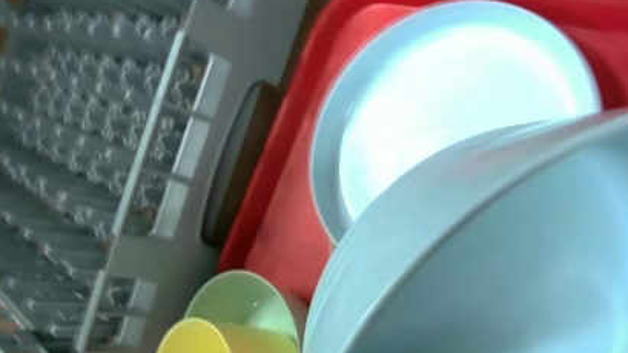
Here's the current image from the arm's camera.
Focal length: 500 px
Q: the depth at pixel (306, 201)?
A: 385 mm.
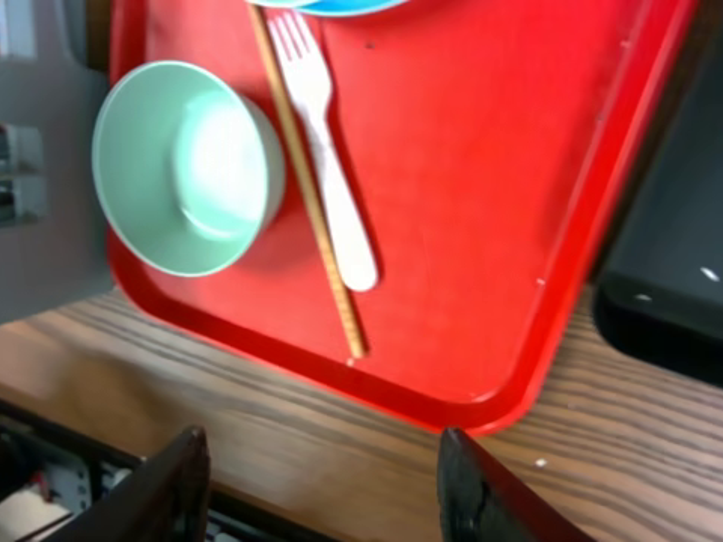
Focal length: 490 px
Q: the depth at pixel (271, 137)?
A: 268 mm.
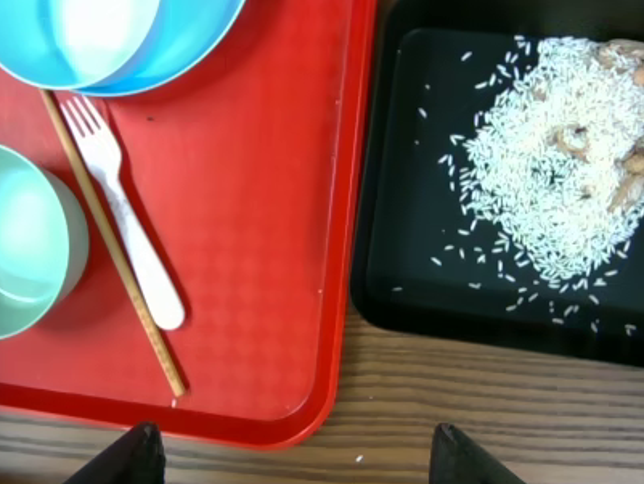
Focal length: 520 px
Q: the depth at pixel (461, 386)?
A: 329 mm.
